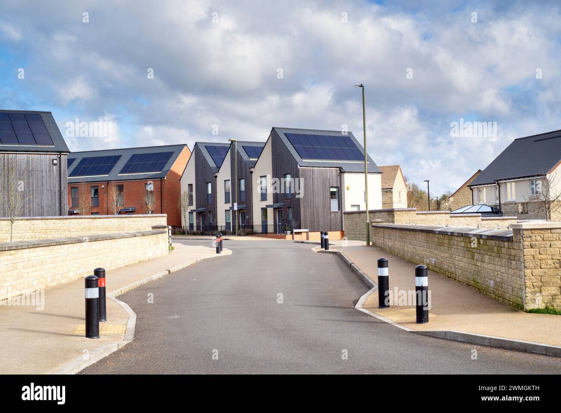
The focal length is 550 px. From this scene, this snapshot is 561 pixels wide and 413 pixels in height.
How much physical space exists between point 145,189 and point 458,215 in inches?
1637

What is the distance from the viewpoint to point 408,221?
92.3 ft

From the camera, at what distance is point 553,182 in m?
46.2

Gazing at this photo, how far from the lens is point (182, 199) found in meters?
60.9

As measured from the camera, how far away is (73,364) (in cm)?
648

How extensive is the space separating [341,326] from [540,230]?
147 inches

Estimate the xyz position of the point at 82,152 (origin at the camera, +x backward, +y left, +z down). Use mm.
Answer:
(-72500, 26286, -7179)

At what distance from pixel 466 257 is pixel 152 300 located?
741 centimetres

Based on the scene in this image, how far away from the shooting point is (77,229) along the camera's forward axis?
2744 centimetres

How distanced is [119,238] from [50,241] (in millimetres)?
5282

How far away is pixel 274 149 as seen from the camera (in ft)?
164

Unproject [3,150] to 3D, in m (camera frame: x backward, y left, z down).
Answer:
(-33.59, 17.00, -3.41)

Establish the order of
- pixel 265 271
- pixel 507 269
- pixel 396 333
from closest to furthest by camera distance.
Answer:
pixel 396 333 < pixel 507 269 < pixel 265 271

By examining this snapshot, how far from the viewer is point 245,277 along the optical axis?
16766mm

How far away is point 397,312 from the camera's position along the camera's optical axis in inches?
404

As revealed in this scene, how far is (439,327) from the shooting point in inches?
336

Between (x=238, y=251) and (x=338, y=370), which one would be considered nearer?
(x=338, y=370)

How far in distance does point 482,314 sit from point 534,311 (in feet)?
2.71

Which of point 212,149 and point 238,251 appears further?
point 212,149

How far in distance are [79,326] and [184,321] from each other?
5.85 feet

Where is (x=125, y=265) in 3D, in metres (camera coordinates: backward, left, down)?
(-19.53, 5.52, 2.09)
